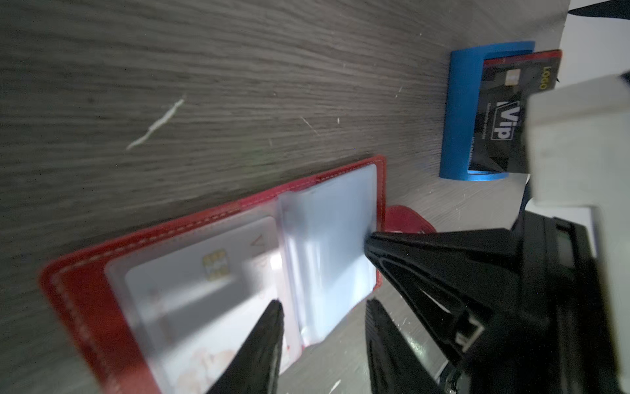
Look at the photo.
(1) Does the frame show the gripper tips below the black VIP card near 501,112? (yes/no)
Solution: Yes
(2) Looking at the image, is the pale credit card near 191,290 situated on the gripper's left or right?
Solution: Left
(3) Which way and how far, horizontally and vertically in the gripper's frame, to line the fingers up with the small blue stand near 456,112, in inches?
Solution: 4.9 inches to the right, 2.3 inches up
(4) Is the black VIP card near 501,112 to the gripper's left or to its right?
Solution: Right
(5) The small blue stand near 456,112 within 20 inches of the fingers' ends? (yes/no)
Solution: Yes
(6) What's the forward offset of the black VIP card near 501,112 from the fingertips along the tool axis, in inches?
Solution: About 5.2 inches
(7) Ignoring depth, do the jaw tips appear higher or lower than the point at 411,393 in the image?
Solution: Higher
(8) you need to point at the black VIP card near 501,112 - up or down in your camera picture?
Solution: Up
